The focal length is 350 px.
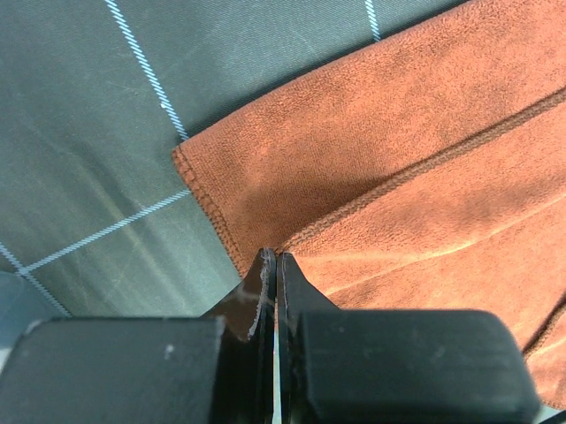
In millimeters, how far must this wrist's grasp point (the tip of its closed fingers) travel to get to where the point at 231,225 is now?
45

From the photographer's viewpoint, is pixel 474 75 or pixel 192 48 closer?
pixel 192 48

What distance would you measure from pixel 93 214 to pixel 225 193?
66mm

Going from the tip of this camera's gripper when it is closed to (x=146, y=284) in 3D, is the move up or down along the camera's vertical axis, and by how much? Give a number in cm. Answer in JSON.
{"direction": "down", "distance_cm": 2.2}

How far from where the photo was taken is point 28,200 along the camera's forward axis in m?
0.16

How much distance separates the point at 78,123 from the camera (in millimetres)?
153

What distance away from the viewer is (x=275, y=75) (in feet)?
0.54

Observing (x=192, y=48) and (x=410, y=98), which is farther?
(x=410, y=98)

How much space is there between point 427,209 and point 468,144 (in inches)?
1.71

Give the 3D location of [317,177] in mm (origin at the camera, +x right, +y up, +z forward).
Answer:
(18, 20, 187)

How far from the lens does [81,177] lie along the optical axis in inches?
6.41

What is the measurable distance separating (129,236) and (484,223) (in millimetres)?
210

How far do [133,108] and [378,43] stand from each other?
11.8 centimetres

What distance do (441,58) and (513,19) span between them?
42mm

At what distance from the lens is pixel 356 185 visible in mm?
194

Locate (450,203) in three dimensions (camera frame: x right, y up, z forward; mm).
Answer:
(100, 6, 208)

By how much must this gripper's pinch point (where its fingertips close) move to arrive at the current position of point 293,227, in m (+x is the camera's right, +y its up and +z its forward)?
(0.009, 0.011, 0.047)

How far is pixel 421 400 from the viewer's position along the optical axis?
29 millimetres

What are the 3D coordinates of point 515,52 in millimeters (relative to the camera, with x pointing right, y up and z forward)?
(123, 86, 182)

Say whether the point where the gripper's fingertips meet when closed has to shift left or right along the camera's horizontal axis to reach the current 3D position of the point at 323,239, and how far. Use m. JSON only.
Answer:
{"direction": "right", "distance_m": 0.024}

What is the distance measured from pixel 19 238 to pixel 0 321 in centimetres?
4.1

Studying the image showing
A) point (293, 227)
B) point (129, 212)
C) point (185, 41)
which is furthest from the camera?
point (293, 227)

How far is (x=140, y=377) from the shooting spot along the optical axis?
30 millimetres

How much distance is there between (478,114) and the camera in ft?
0.63

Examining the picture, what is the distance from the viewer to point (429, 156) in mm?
197

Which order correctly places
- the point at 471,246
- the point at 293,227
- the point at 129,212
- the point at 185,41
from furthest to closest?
the point at 471,246 → the point at 293,227 → the point at 129,212 → the point at 185,41
